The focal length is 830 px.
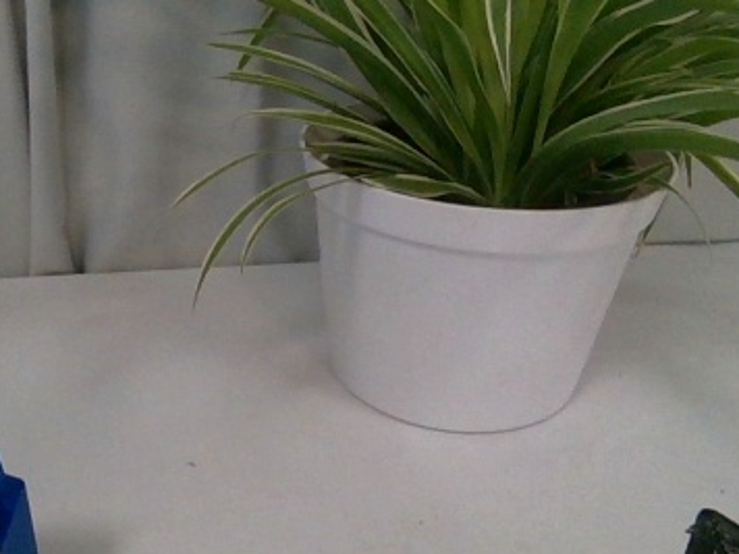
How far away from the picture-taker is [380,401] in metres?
0.444

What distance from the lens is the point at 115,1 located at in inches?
19.12

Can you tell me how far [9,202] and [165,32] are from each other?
15.2cm

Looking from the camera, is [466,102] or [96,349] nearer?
[466,102]

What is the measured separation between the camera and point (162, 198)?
558 millimetres

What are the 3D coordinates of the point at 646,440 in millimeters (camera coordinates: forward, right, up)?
(446, 142, -86)

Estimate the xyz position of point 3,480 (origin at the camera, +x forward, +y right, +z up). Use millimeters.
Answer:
(264, -124, -69)

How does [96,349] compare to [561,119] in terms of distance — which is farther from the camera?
[96,349]

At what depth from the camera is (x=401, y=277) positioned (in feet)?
1.292

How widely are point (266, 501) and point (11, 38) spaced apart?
310 millimetres

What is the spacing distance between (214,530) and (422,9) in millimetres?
243

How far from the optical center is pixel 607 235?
0.379 m

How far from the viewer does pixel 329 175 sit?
392 millimetres

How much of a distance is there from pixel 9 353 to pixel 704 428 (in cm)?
39.5

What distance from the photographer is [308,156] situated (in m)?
0.413

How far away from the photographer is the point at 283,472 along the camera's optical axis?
397mm

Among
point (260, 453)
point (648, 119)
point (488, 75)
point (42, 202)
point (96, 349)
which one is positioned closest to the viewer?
point (648, 119)

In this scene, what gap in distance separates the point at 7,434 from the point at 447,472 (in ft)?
0.740

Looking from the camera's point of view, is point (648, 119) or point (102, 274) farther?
point (102, 274)

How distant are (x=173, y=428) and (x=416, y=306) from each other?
0.463ft

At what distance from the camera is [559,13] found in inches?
12.85

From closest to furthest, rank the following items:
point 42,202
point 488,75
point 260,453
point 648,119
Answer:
point 648,119 → point 488,75 → point 260,453 → point 42,202

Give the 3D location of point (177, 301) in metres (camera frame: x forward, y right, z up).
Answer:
(0.543, -0.129, -0.016)
